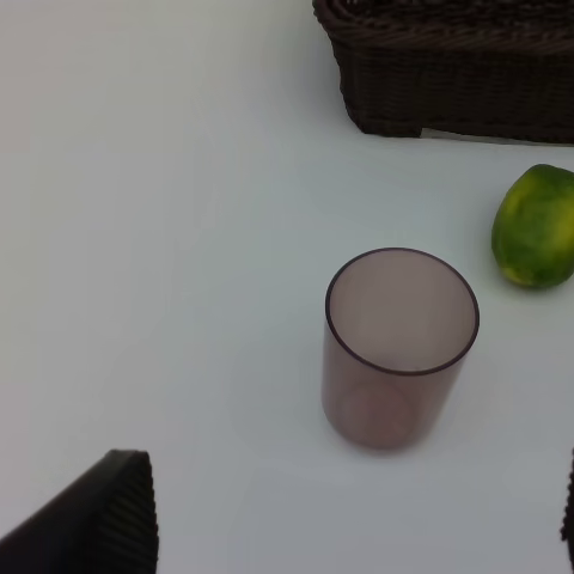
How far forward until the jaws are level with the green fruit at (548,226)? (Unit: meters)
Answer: 0.306
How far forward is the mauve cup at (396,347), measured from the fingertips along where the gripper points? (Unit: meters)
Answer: 0.242
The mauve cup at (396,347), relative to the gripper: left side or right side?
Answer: right
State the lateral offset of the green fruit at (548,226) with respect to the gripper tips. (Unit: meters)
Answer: 0.119 to the right
